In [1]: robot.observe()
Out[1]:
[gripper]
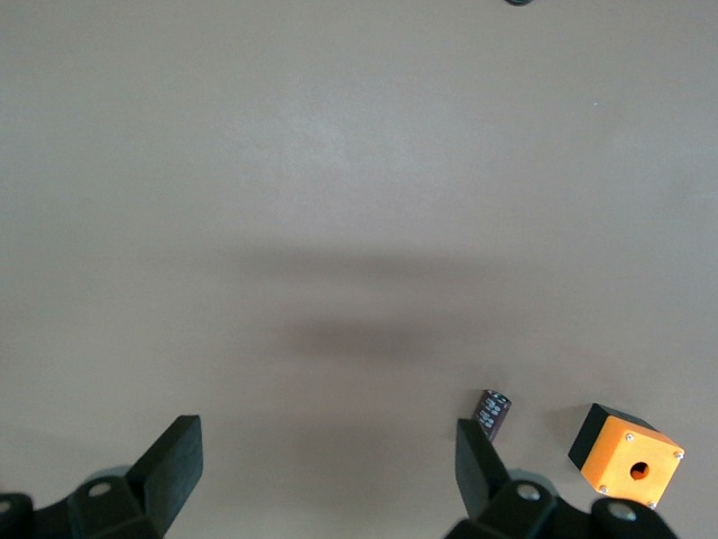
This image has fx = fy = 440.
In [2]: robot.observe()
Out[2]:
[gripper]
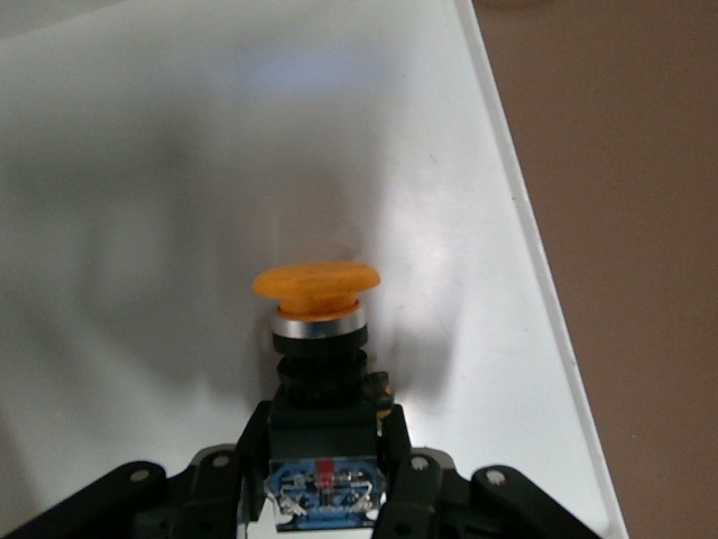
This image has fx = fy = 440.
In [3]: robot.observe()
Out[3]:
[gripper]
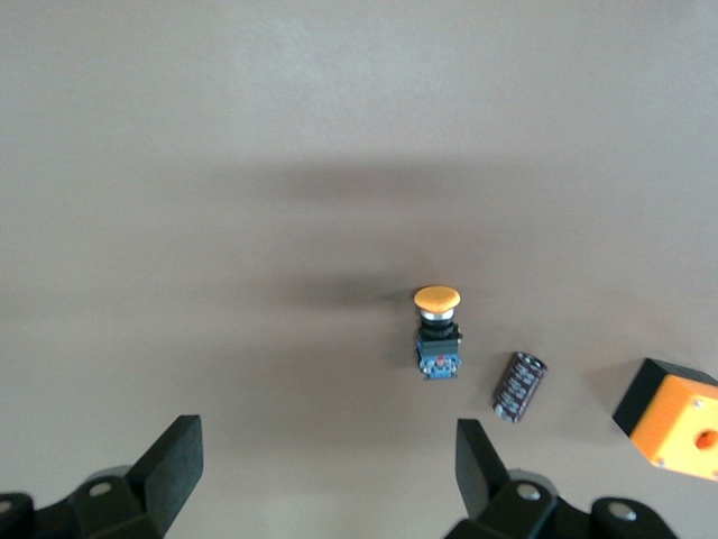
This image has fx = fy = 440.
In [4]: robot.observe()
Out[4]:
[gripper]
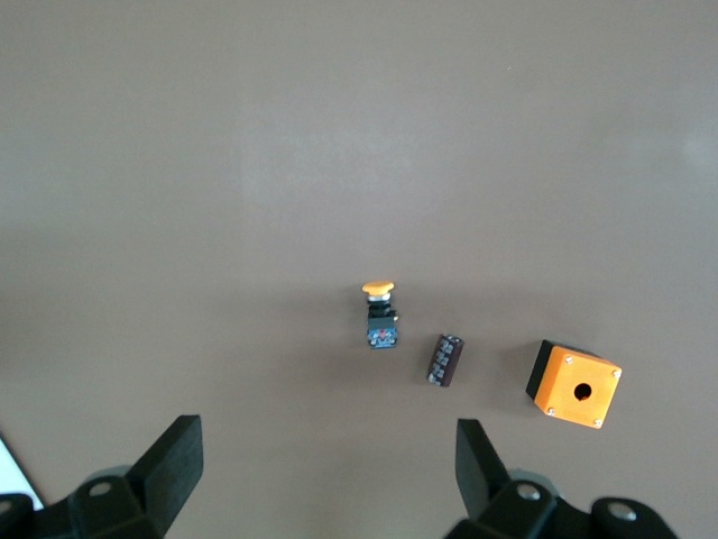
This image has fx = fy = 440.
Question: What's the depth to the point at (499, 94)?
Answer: 52.3 cm.

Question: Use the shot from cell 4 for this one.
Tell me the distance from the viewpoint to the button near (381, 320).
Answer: 53.0 cm.

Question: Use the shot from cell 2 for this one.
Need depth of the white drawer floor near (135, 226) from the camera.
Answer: 15.7 cm.

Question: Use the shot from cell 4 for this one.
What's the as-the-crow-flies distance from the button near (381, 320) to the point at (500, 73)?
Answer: 33.1 cm.

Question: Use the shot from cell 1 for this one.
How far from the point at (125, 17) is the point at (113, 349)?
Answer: 35.5 cm.

